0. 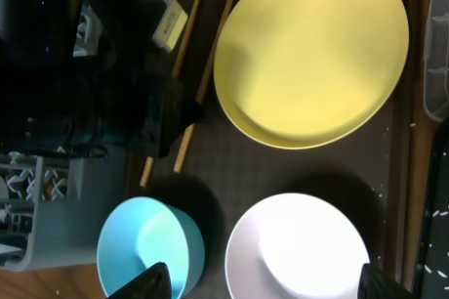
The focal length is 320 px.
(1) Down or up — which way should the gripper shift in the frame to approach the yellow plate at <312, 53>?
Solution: Up
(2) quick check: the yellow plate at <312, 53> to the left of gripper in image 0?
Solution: Nope
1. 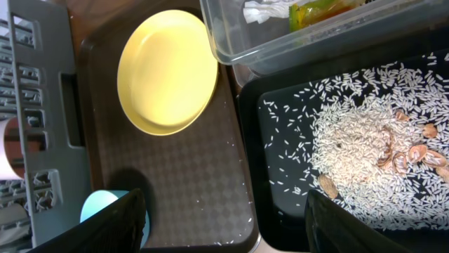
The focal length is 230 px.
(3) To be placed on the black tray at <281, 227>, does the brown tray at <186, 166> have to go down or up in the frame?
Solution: Down
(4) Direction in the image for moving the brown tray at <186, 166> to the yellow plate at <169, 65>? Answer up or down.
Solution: Up
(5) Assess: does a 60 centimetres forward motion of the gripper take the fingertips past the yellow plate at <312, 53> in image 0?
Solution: Yep
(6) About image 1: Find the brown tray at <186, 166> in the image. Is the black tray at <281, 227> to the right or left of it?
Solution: Right
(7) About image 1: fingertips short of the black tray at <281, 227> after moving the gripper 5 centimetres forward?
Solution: Yep
